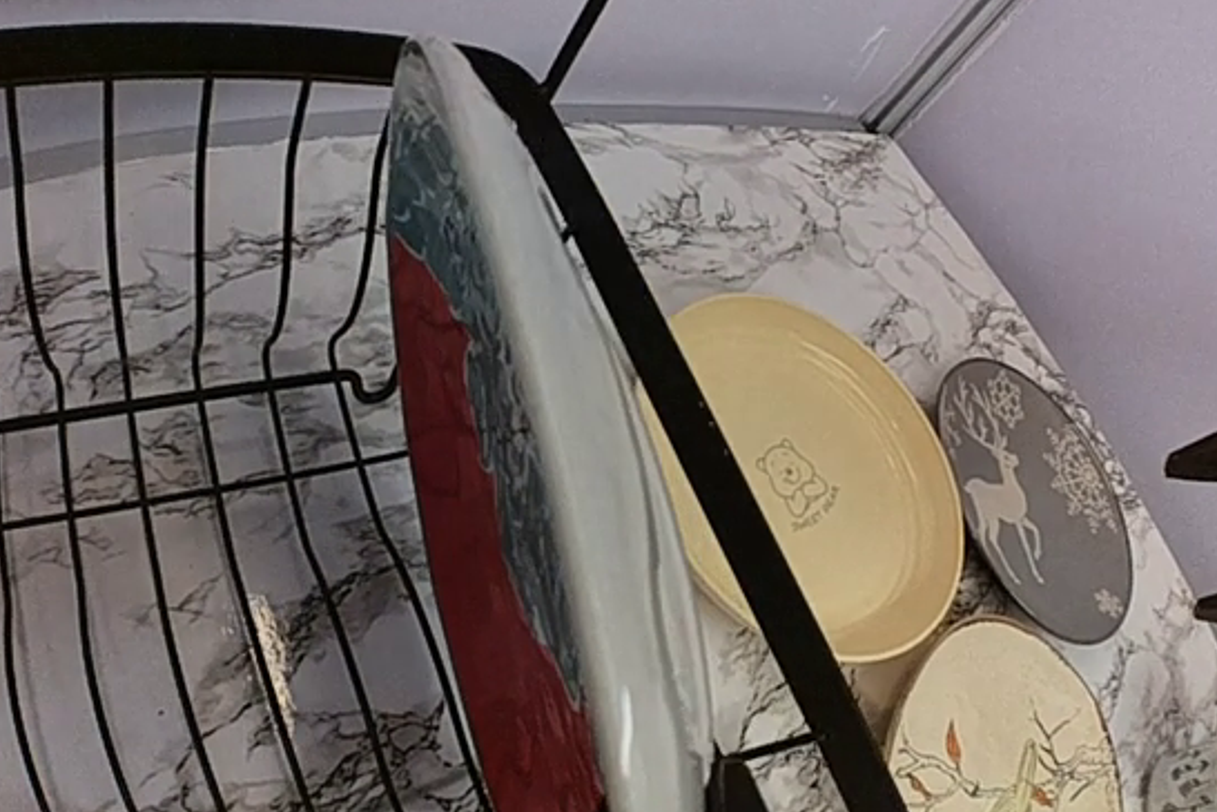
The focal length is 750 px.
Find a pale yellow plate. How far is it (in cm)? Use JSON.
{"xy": [843, 458], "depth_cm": 40.3}
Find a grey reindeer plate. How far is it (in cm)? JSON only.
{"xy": [1035, 491], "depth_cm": 48.4}
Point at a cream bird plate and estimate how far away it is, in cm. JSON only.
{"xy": [1001, 748], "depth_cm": 34.2}
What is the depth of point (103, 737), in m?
0.176
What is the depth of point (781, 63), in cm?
57.1
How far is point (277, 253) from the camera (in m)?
0.301
